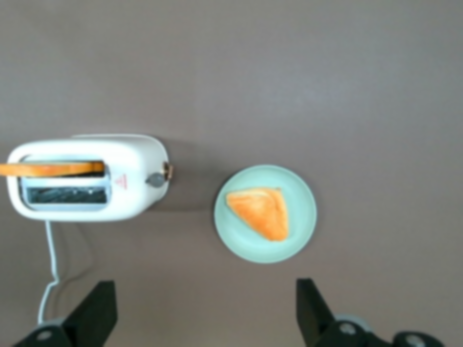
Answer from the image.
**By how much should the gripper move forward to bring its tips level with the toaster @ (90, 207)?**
323 mm.

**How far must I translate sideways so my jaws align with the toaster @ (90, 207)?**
Left 210 mm.

